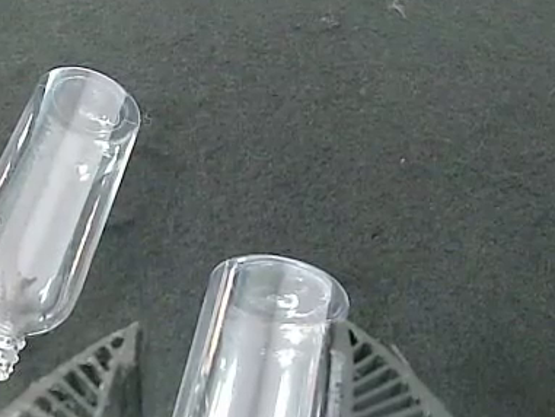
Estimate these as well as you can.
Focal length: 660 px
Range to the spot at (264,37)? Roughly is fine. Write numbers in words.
twenty-eight centimetres

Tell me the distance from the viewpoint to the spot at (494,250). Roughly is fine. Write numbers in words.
twenty-two centimetres

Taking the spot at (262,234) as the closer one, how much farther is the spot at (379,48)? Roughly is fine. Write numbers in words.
five centimetres

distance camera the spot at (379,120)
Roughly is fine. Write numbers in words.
twenty-five centimetres

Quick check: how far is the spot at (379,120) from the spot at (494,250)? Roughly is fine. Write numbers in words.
six centimetres

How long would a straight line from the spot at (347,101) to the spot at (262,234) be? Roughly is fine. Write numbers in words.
seven centimetres

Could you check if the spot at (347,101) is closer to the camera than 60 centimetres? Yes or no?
yes

